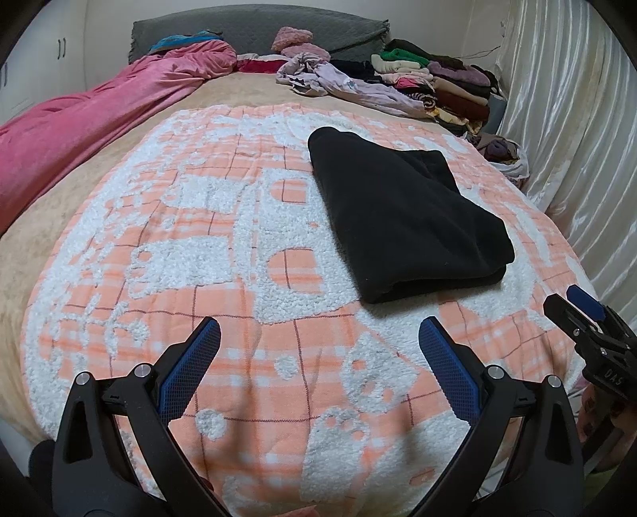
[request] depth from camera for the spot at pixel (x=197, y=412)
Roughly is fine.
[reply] about 12cm
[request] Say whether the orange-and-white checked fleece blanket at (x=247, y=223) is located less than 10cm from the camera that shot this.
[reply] no
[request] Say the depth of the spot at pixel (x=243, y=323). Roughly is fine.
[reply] about 17cm
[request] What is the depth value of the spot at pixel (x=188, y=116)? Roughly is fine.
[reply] about 50cm
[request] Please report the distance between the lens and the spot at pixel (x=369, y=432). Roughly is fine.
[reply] about 13cm
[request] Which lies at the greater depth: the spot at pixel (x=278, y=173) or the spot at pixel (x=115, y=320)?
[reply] the spot at pixel (x=278, y=173)
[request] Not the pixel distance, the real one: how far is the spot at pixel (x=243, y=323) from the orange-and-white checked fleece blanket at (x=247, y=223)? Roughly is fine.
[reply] about 11cm
